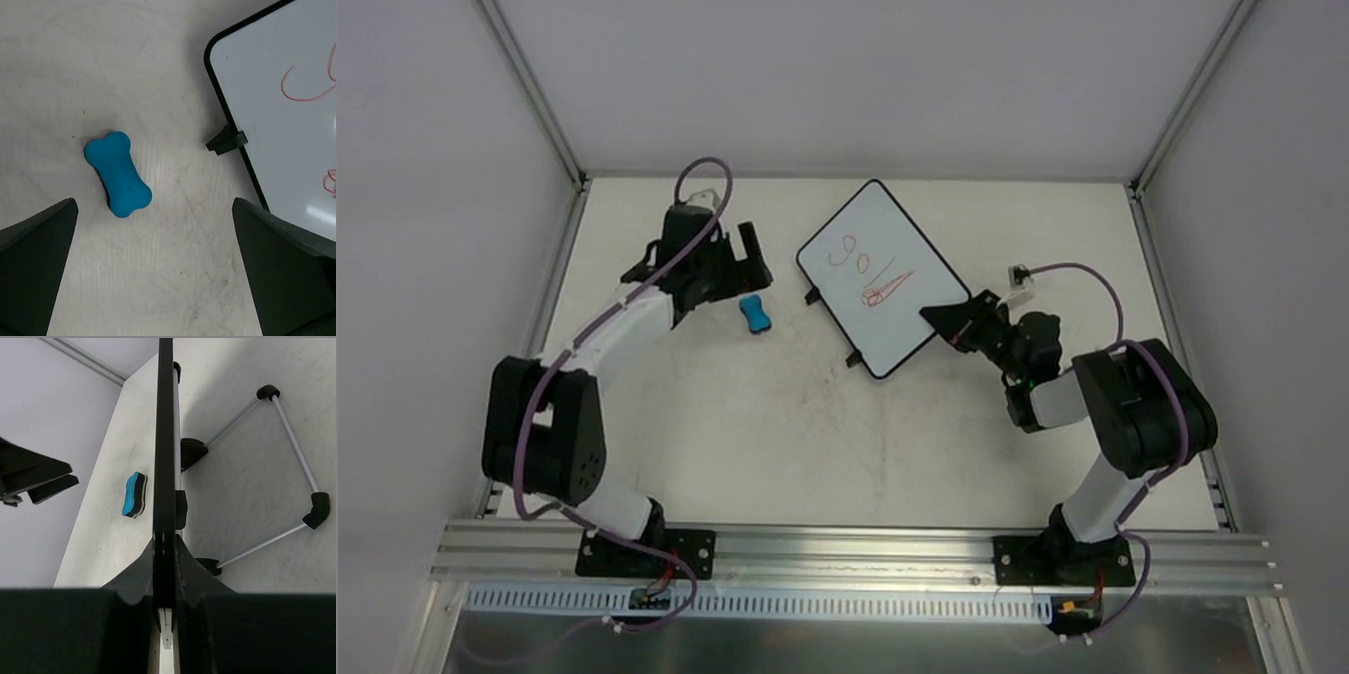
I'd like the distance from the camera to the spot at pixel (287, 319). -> Maybe 3.5 inches.
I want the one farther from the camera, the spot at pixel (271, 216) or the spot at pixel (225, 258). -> I'd go with the spot at pixel (225, 258).
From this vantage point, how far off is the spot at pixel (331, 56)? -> Maybe 9.0 inches.
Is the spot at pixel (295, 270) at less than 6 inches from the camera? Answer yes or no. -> yes
